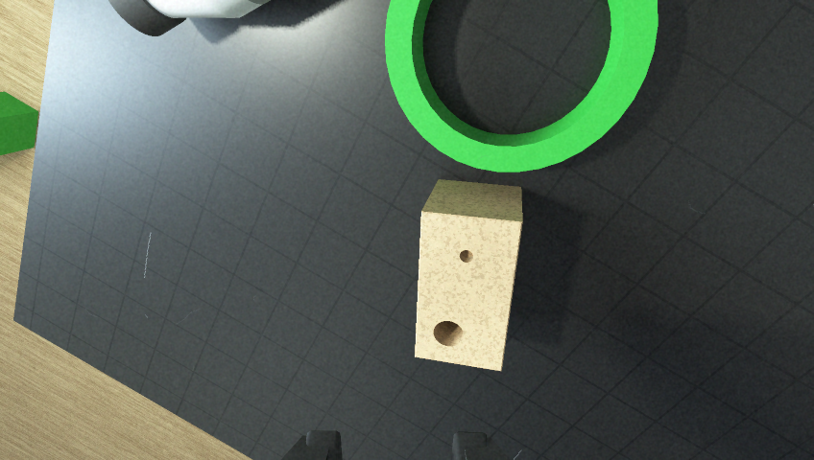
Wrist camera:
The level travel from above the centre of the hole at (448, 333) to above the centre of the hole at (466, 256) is 3.9 centimeters.
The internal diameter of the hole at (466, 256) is 0.6 centimeters.
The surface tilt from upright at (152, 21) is 33 degrees.
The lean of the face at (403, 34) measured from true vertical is 90 degrees.
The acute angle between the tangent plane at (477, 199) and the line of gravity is 0 degrees.
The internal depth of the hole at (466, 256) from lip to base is 0.5 centimeters.
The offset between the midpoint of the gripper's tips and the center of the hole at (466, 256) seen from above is 1.2 centimeters.
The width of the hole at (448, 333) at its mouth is 1.3 centimeters.
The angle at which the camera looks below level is 64 degrees.
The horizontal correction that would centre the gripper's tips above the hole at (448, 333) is 2.9 centimeters.
